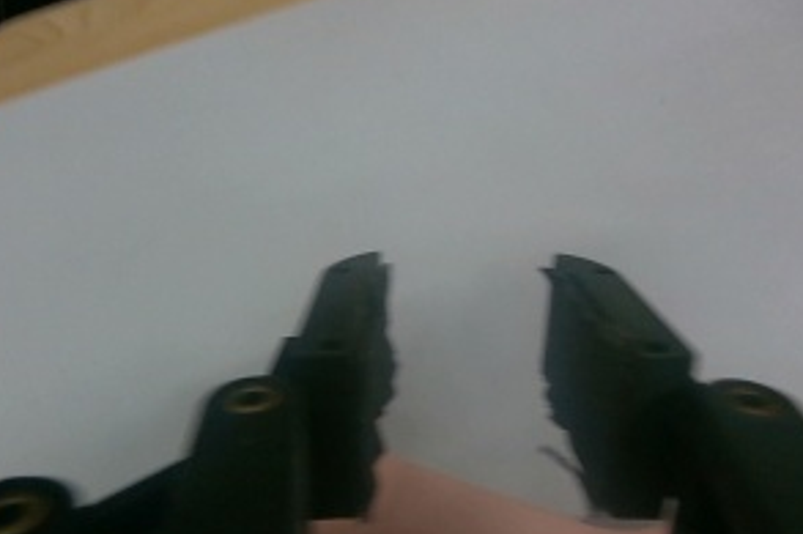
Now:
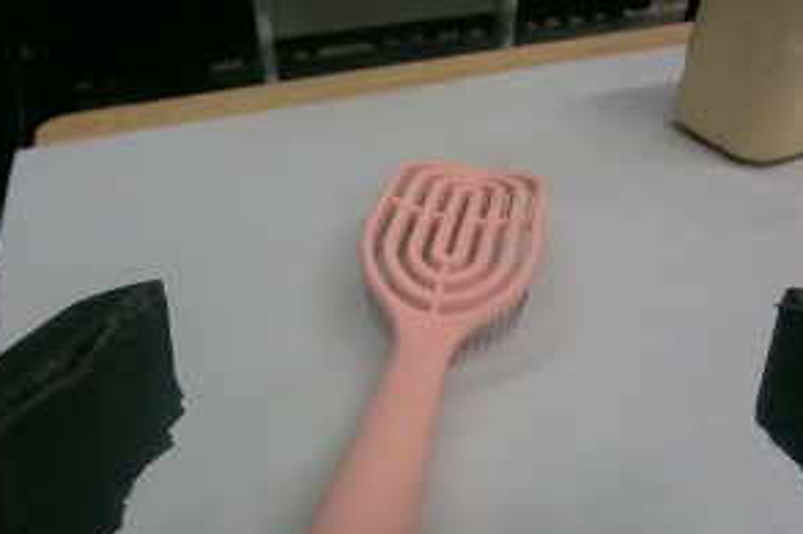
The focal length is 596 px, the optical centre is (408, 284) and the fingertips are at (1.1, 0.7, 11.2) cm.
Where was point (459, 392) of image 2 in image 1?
out of view
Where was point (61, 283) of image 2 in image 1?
[34, 413]
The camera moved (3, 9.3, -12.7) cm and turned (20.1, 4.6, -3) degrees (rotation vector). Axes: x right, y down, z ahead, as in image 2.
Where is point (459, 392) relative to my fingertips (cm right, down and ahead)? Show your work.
Same point in image 1: out of view, so can't triangulate
Depth ≈ 22.6 cm
Right of the camera = (x − centre x) × depth ÷ focal length = (459 − 408) × 22.6 ÷ 596 = 1.9 cm
Down from the camera = (y − centre y) × depth ÷ focal length = (392 − 284) × 22.6 ÷ 596 = 4.1 cm
From the fingertips = (right, down, depth) − fingertips = (1.9, 4.1, 22.6) − (1.1, 0.7, 11.2) = (0.8, 3.4, 11.4) cm
Would the fingertips close on that exact spot? no
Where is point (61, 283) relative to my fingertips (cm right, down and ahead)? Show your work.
Same point in image 1: (34, 413)
Lens distortion: small
Corrected for the turn = (34, 413) rotated by (-20.1, -4.6, 3) degrees = (-117, 651)
Shift in y = 651 − 283 = 368 px
Pixels from centre = 651 − 284 = 367 px
Depth = (focal length × move down − pixels from centre × move ahead) ÷ shift = (596 × 9.3 − 367 × (-12.7)) ÷ 368 = (5542.8 − (-4660.9)) ÷ 368 = 10203.7 ÷ 368 = 27.7 cm
Right of the camera ≈ -16.3 cm
Down from the camera ≈ -0.1 cm
From the fingertips = (right, down, depth) − fingertips = (-16.3, -0.1, 27.7) − (1.1, 0.7, 11.2) = (-17.4, -0.8, 16.5) cm
Would the fingertips close on that exact spot? no
